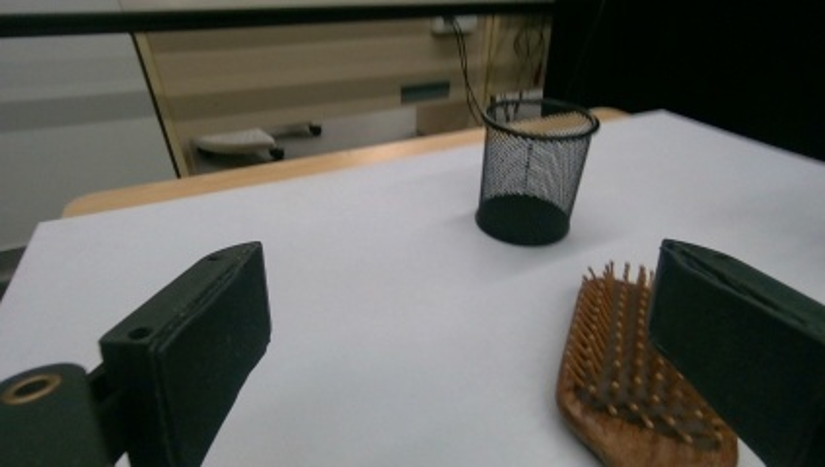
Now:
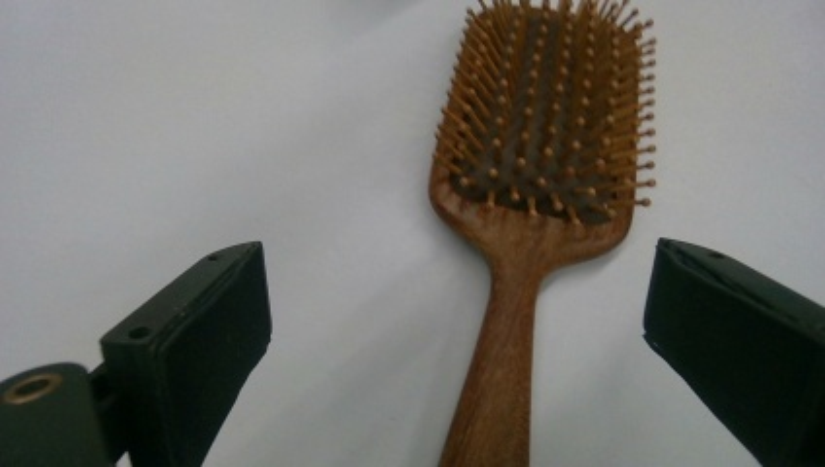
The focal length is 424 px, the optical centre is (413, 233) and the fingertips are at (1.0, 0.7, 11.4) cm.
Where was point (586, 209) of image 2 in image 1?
[694, 434]
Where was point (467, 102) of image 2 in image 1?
[589, 334]
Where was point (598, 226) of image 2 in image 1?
[707, 453]
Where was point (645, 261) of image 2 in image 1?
out of view
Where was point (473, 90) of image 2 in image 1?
[595, 326]
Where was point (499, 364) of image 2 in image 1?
out of view
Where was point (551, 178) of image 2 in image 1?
[661, 399]
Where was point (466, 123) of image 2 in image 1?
[587, 349]
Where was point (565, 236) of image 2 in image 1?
[677, 455]
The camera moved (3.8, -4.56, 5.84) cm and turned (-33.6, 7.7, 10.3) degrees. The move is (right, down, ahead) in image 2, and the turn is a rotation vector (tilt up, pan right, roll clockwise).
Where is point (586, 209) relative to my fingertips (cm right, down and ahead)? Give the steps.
Match in image 1: (694, 434)
Lens distortion: small
Without the rotation = (694, 434) rotated by (33.6, -7.7, -10.3) degrees = (611, 127)
Disparity in y = 127 - 209 = -82 px
Pixels from centre = 127 - 233 = -106 px
Depth = (focal length × move down - pixels from centre × move ahead) / disparity = (424 × (-4.56) - (-106) × 5.84) / (-82) = (-1933.44 - (-619.04)) / (-82) = -1314.4 / (-82) = 16.0 cm
Right of the camera = (x - centre x) × depth / focal length = (586 - 413) × 16.0 / 424 = 6.5 cm
Down from the camera = (y - centre y) × depth / focal length = (209 - 233) × 16.0 / 424 = -0.9 cm
From the fingertips = (right, down, depth) - fingertips = (6.5, -0.9, 16.0) - (1.0, 0.7, 11.4) = (5.5, -1.6, 4.6) cm
Between the fingers? no
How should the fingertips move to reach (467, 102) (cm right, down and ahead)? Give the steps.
Match in image 1: (589, 334)
Lens distortion: small
Without the rotation = (589, 334) rotated by (33.6, -7.7, -10.3) degrees = (524, 50)
Disparity in x = 524 - 467 = 57 px
Pixels from centre = 524 - 413 = 111 px
Depth = (focal length × move right - pixels from centre × move ahead) / disparity = (424 × 3.8 - 111 × 5.84) / 57 = (1611.2 - 648.24) / 57 = 962.96 / 57 = 16.9 cm
Right of the camera = (x - centre x) × depth / focal length = (467 - 413) × 16.9 / 424 = 2.2 cm
Down from the camera = (y - centre y) × depth / focal length = (102 - 233) × 16.9 / 424 = -5.2 cm
From the fingertips = (right, down, depth) - fingertips = (2.2, -5.2, 16.9) - (1.0, 0.7, 11.4) = (1.2, -5.9, 5.5) cm
Between the fingers? no
